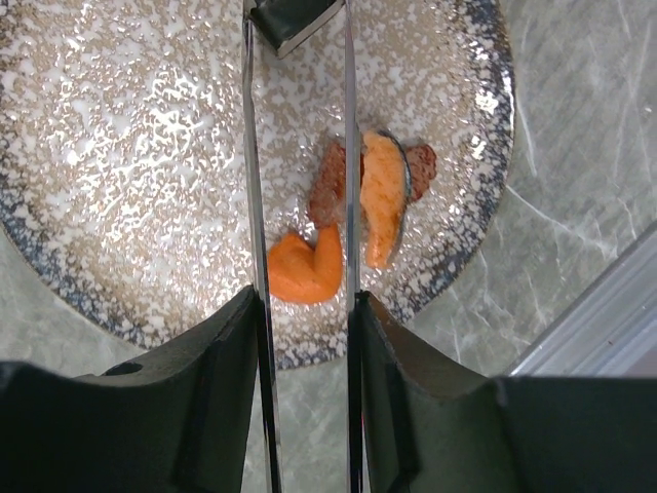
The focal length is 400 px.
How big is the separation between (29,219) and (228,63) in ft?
0.419

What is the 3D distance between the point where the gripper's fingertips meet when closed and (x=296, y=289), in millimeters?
81

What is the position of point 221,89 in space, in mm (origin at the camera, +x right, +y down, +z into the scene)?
(-54, -81, 204)

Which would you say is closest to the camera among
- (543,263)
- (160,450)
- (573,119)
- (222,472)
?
(160,450)

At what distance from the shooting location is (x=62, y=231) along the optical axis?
0.210 metres

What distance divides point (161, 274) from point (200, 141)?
0.263 ft

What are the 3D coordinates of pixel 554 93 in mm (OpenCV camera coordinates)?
(140, -95, 245)

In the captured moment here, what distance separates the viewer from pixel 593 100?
0.250m

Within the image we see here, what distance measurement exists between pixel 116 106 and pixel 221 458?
0.181m

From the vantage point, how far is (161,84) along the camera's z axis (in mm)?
199

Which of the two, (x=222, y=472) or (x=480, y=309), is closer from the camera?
(x=222, y=472)

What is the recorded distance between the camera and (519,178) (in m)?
0.261

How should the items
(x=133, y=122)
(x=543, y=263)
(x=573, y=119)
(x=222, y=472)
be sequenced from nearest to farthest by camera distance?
(x=222, y=472), (x=133, y=122), (x=573, y=119), (x=543, y=263)

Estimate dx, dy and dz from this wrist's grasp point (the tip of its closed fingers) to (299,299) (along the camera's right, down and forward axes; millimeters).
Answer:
(-10, 12, 86)

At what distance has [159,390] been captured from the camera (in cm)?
5.6

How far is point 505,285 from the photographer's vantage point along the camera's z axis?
28.8 cm

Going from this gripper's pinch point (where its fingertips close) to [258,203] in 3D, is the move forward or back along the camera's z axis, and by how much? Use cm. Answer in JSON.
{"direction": "forward", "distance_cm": 7.6}

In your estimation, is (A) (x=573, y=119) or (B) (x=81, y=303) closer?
(B) (x=81, y=303)

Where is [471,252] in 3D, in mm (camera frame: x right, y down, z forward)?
(89, 2, 247)

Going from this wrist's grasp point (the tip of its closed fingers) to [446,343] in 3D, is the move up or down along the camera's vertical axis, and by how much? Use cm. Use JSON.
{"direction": "down", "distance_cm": 5.2}

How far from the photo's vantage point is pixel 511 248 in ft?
0.913

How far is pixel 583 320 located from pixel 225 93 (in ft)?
1.005

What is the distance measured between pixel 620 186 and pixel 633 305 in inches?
4.09

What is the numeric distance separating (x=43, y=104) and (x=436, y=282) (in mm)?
233

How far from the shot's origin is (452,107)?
0.744 ft

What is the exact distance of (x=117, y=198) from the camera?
0.214m

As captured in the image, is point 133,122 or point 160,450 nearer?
point 160,450
